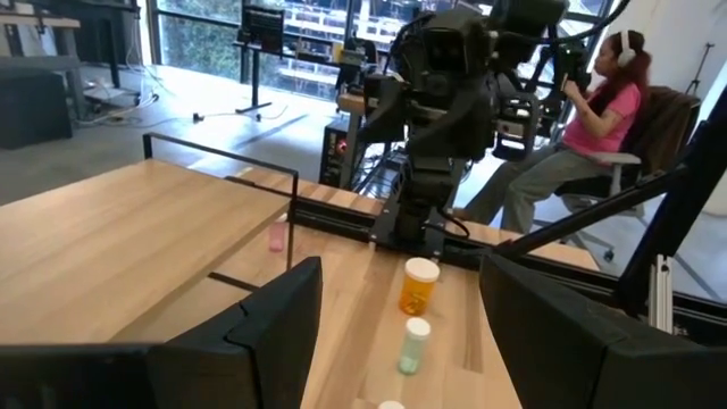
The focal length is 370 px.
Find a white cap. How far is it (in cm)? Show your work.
Pixel: (420, 267)
Endpoints: (406, 270), (439, 270)
Size in the image = 439 - 406 = 33 px
Physical size: about 4.4 cm
Depth = focal length * physical size / size in the image = 370 * 4.4 / 33 = 49.3 cm
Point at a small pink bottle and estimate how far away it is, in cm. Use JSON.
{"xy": [276, 245], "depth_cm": 59.0}
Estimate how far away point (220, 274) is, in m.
0.50
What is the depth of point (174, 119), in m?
3.57
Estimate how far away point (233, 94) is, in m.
4.54
